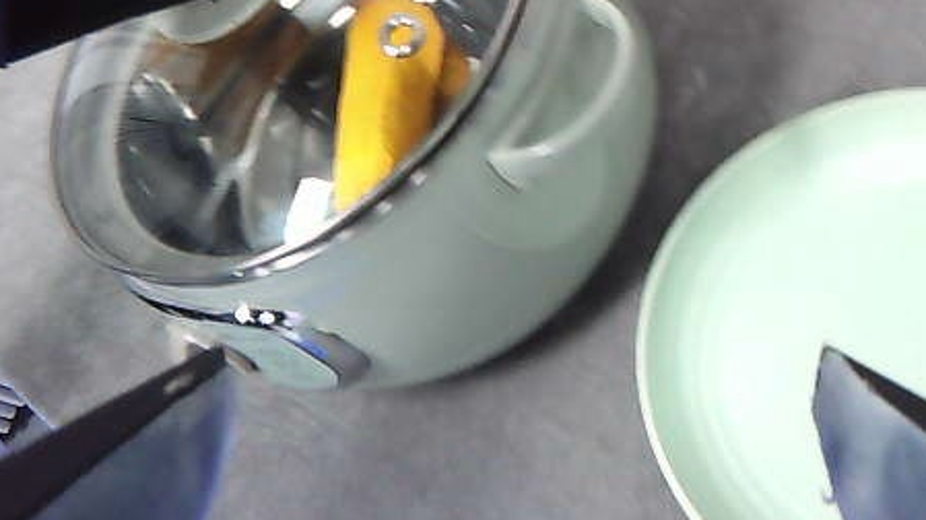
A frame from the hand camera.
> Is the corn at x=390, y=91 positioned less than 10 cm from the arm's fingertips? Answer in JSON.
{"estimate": false}
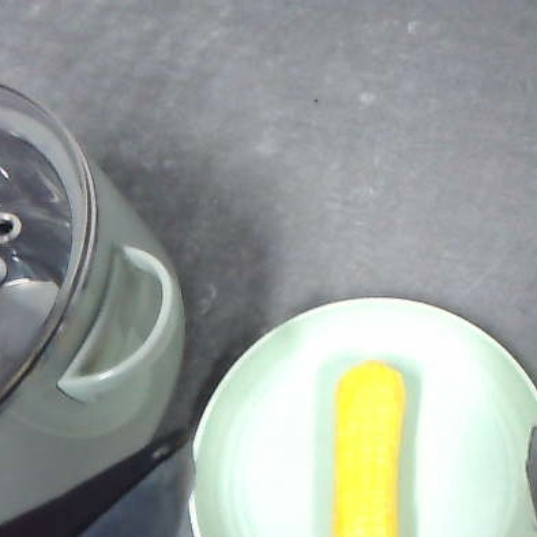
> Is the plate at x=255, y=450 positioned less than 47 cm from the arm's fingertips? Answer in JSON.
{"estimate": true}
